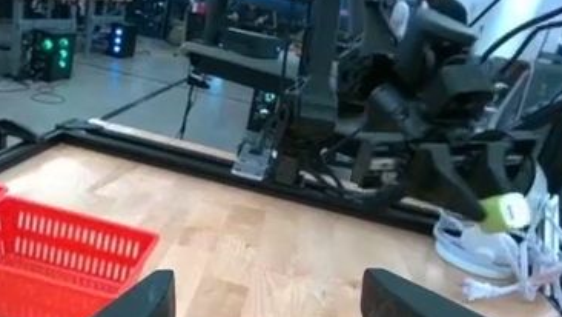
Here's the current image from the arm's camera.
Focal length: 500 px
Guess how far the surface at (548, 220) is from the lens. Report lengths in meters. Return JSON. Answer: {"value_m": 0.678}
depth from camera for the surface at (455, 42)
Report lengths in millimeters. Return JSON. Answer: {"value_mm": 513}
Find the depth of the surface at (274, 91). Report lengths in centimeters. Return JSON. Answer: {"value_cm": 118.7}
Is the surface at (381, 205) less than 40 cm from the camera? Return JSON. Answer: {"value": false}
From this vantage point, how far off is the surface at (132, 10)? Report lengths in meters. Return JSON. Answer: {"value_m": 5.202}
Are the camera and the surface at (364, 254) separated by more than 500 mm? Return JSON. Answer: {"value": true}
